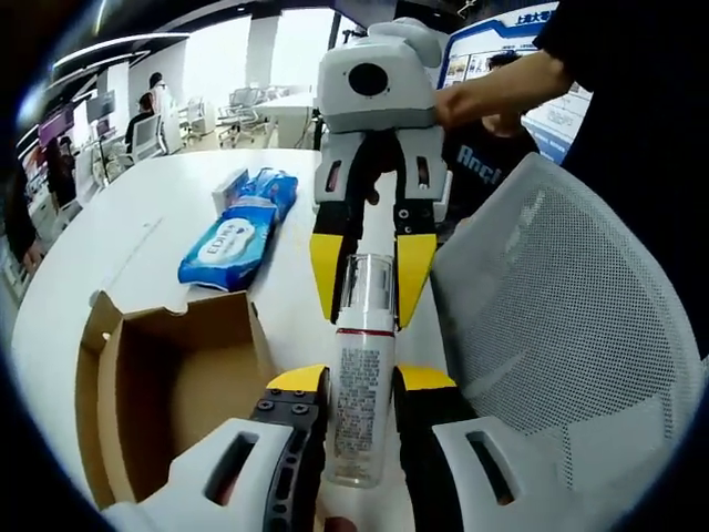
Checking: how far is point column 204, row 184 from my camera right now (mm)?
It's about 490 mm away.
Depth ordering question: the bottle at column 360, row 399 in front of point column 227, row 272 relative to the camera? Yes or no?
yes
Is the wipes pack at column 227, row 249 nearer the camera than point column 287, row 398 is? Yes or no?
no
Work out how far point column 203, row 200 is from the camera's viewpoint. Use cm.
That's 43.8 cm.
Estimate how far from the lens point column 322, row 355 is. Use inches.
It's 9.9 in away.
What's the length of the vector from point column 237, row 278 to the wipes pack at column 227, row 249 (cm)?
Roughly 5.7 cm in a straight line.
